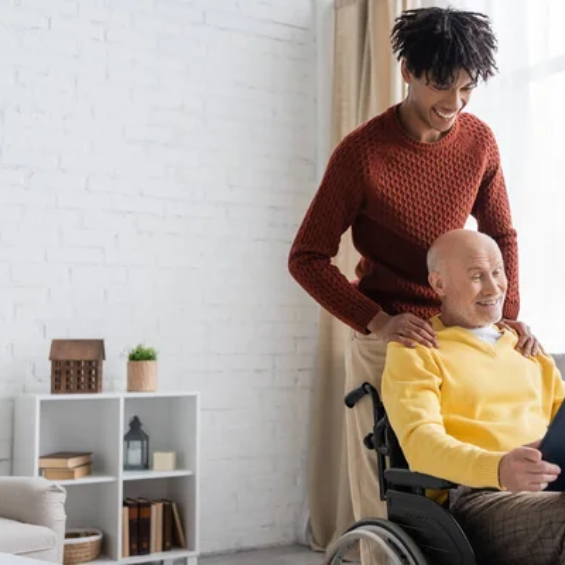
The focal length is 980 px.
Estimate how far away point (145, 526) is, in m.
3.867
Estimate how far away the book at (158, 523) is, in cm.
390.0
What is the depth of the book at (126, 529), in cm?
381.4
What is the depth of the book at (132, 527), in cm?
385.2
